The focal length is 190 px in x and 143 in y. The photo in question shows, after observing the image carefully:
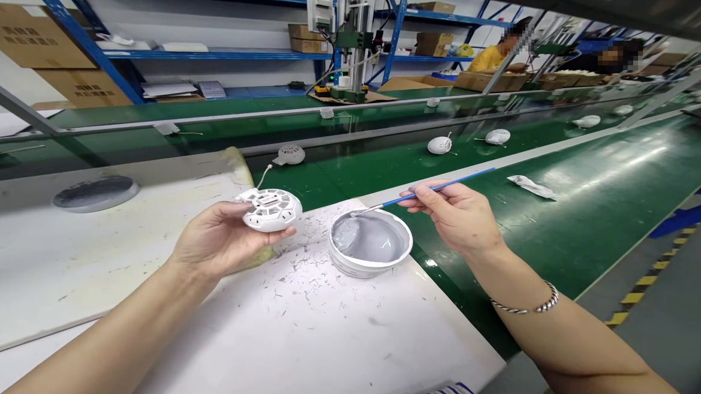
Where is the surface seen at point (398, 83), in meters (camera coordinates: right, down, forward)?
(0.411, -1.314, 1.623)

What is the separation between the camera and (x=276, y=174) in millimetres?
470

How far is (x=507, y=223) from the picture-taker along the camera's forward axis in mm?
379

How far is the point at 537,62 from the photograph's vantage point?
1.338 meters

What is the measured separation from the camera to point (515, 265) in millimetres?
190

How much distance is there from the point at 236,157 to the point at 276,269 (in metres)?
0.346

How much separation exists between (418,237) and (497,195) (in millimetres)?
264

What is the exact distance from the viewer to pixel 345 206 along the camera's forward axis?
36.2 cm

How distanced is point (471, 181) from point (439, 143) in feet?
0.576

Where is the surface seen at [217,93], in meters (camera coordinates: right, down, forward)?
(-1.281, -1.325, 1.742)

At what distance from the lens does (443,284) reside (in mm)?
276

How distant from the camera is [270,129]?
1838 mm

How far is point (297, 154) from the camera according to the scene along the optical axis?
458mm

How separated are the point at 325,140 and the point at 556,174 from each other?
2.221ft

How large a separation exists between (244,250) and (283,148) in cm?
34.9

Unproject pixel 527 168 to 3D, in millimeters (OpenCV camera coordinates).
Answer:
(498, -108, 545)

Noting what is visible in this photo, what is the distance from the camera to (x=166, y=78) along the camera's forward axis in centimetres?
173.4
